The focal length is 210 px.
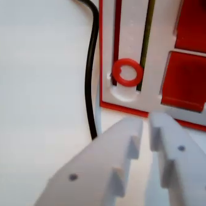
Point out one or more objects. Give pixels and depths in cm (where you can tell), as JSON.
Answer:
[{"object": "red-framed game board", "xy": [169, 25], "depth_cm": 10.2}, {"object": "black cable", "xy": [91, 49]}, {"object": "red ring", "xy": [127, 72]}]

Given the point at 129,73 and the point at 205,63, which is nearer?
the point at 205,63

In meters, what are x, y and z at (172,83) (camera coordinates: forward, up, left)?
(0.121, 0.012, -0.041)

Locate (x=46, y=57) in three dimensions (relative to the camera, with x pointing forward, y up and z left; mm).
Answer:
(178, 37, 45)

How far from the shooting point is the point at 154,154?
14.7 cm

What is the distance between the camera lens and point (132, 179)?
14.9 centimetres

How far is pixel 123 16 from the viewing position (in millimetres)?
108

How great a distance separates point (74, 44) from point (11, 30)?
0.058 m

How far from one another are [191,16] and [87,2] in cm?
9.6

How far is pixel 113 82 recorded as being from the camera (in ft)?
0.462

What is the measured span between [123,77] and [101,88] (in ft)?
0.062

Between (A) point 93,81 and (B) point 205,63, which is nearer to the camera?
(B) point 205,63

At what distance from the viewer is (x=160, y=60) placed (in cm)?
11.5

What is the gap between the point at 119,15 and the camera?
109 millimetres

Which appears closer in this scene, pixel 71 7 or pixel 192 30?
pixel 192 30

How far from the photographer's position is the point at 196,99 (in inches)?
4.79

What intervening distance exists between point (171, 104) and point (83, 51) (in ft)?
0.272

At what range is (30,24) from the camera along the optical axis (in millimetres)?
185
